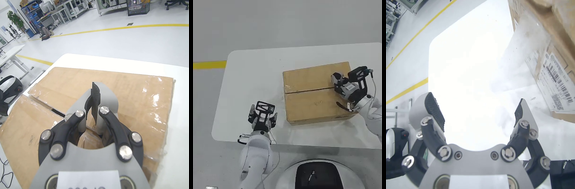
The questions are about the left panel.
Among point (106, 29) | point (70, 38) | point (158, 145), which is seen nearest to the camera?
point (158, 145)

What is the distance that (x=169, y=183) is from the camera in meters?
0.18

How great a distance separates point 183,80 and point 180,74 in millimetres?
29

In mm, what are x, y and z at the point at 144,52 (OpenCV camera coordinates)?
(731, -608, 1283)

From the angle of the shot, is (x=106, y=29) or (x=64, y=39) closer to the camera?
(x=106, y=29)

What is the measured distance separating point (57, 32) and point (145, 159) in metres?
4.81

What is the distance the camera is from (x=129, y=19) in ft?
6.78

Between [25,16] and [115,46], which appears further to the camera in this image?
[25,16]

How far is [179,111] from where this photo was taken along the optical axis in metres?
0.24

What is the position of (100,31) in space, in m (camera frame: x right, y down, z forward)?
(0.130, -1.605, 2.218)

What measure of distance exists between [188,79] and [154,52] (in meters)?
1.21

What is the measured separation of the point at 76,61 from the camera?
1.942ft

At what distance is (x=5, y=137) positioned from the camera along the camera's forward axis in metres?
0.19

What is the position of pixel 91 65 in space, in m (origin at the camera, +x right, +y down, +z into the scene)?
(-0.023, -0.164, 0.507)

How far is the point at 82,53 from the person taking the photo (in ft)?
6.14

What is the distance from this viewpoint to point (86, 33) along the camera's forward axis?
248.4cm

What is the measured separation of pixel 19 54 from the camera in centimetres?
366.4

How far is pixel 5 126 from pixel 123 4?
11.686 ft

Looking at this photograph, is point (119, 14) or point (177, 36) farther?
point (119, 14)

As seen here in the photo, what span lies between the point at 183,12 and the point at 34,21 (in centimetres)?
592.9

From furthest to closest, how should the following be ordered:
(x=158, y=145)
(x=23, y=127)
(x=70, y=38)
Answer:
(x=70, y=38) > (x=23, y=127) > (x=158, y=145)

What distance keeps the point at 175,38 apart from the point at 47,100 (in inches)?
72.98

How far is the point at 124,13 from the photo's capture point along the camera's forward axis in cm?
235.6
